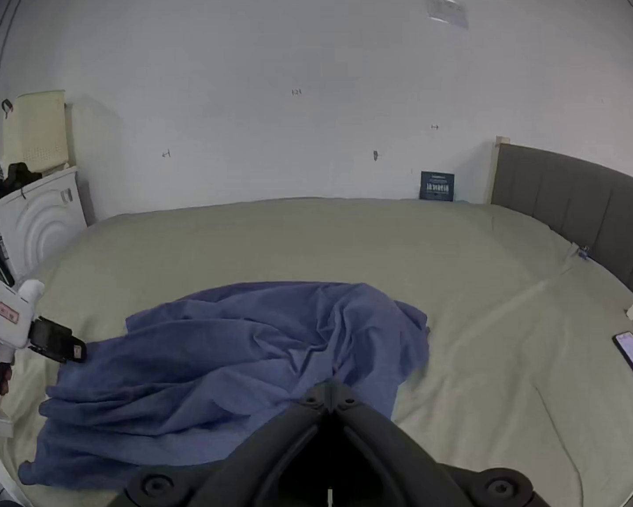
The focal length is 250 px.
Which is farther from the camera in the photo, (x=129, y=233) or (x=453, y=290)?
(x=129, y=233)

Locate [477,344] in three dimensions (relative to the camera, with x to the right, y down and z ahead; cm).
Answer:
(22.2, 12.2, 28.2)

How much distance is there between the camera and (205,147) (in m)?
1.034

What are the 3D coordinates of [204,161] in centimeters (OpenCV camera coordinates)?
(-52.8, -43.5, 106.1)

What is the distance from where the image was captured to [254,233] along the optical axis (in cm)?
67.9

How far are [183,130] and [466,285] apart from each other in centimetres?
125.5

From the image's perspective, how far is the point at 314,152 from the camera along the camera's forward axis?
1.049 meters

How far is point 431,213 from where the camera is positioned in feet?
2.702

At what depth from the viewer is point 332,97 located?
94.4cm

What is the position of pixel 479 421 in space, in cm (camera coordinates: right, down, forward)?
(17.1, 17.6, 18.6)

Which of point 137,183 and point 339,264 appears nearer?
point 339,264

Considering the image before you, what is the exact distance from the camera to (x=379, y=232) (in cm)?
65.2

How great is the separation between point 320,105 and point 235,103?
0.368 meters

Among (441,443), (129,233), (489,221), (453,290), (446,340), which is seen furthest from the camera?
(129,233)

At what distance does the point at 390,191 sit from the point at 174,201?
1059 millimetres

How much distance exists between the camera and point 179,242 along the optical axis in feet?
2.162

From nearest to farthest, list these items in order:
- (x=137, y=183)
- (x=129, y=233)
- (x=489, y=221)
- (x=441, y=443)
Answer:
(x=441, y=443), (x=489, y=221), (x=129, y=233), (x=137, y=183)

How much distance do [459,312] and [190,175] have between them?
1212 mm

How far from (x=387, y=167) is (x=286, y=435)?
3.776ft

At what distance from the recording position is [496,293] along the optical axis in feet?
1.231

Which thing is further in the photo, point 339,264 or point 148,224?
point 148,224

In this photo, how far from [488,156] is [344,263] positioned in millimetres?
1081

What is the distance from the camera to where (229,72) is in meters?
0.887
